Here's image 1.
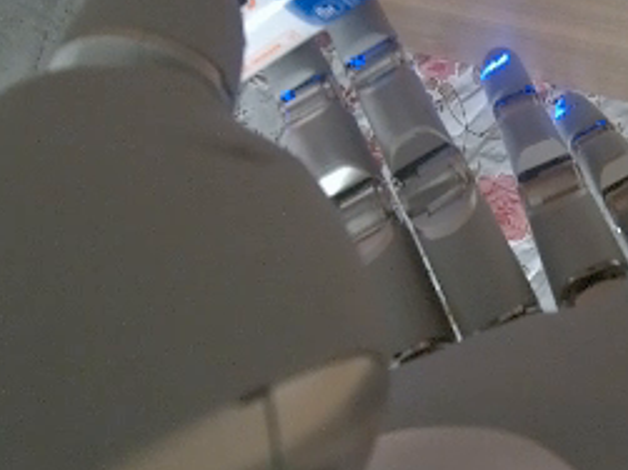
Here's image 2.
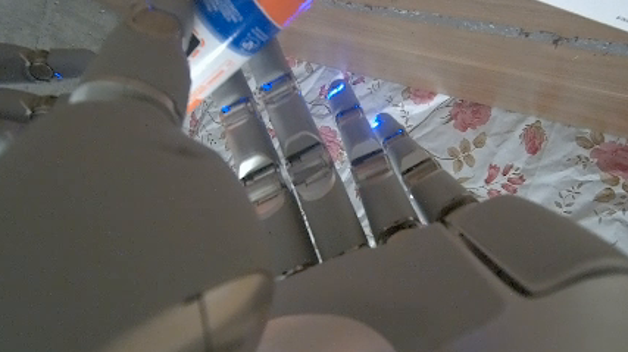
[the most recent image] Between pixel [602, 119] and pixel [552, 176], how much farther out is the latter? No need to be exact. 0.07 m
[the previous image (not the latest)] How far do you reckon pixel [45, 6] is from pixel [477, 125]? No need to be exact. 0.55 m
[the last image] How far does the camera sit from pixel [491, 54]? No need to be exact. 0.32 m
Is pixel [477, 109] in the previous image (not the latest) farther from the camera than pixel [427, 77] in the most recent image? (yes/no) yes
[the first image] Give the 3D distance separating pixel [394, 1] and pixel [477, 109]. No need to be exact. 0.18 m
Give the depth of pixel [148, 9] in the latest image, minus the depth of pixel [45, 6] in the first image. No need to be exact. -0.72 m
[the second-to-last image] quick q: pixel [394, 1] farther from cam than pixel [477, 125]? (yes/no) no
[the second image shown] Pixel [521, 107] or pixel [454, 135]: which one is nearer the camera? pixel [521, 107]
